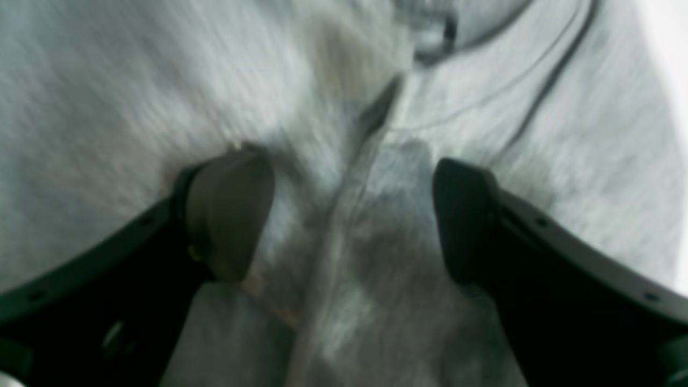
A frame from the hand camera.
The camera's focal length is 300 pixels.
From the viewpoint of this photo, the spot at pixel (x=425, y=55) is 14 cm away.
From the viewpoint of this photo, the spot at pixel (x=140, y=200) is 11 cm away.
From the viewpoint of this photo, the spot at pixel (x=237, y=93) is 13 cm away.
From the viewpoint of this photo, the spot at pixel (x=91, y=93) is 13 cm away.
From the viewpoint of this photo, the spot at pixel (x=125, y=101) is 12 cm away.
